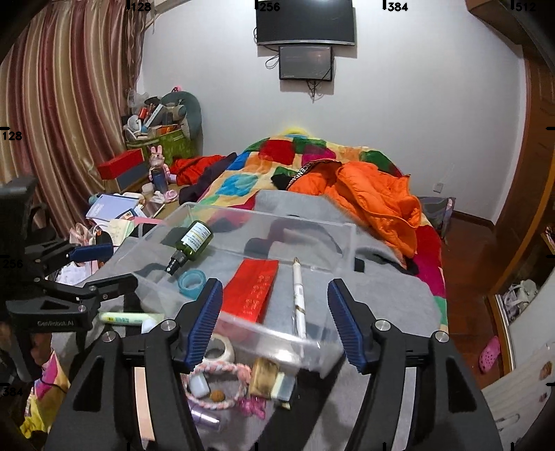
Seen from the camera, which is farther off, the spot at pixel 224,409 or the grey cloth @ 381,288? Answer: the grey cloth @ 381,288
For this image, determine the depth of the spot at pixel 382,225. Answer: 41.9 cm
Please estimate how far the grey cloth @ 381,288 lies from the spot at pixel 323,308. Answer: 8.9 cm
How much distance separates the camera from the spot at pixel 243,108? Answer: 160.9 cm
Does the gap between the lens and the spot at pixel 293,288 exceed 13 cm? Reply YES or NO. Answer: YES
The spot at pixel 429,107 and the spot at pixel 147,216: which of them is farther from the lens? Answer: the spot at pixel 429,107
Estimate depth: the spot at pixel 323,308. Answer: 24.2 cm
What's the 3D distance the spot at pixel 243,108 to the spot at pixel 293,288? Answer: 177.0 cm
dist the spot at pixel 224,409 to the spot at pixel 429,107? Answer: 194.9 cm
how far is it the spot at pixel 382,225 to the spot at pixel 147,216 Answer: 94.7 cm
